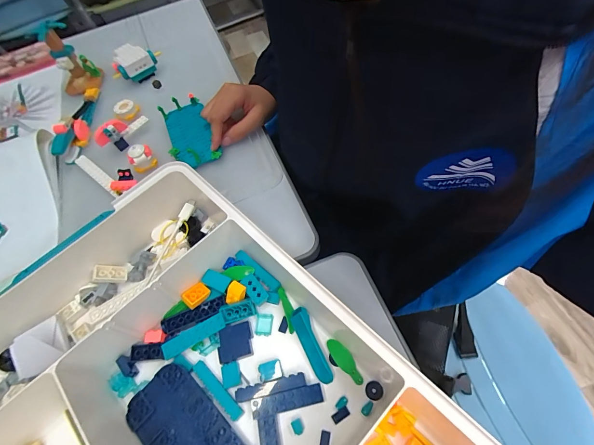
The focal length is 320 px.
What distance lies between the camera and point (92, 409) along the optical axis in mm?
290

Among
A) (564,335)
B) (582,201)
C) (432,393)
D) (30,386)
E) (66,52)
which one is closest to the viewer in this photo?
(582,201)

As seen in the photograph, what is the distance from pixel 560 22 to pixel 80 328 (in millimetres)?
441

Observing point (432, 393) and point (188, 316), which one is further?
point (188, 316)

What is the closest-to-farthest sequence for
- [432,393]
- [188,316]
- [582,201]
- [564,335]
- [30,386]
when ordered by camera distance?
1. [582,201]
2. [432,393]
3. [30,386]
4. [188,316]
5. [564,335]

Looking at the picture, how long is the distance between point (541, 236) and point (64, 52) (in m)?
0.68

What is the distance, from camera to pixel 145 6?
1.36 meters

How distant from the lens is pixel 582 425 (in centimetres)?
47.0

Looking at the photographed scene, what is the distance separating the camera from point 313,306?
32.3 cm

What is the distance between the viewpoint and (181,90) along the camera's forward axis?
1.929ft

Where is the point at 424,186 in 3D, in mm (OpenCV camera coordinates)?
(107, -30, 266)

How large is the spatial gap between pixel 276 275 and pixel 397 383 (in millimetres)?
149

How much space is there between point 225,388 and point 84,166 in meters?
0.37

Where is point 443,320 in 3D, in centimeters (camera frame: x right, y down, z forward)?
(23.2, 15.5, 50.3)

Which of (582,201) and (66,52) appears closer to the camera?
(582,201)

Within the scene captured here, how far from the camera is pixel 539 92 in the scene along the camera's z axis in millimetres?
172

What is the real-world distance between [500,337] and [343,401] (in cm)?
40.1

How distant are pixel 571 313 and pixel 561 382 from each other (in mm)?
419

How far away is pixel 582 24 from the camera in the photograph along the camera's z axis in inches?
5.56

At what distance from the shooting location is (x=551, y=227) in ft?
0.70

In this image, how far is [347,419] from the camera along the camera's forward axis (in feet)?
0.90

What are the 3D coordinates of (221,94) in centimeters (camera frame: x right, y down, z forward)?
(-10.1, -17.1, 42.4)

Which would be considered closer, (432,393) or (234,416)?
(432,393)
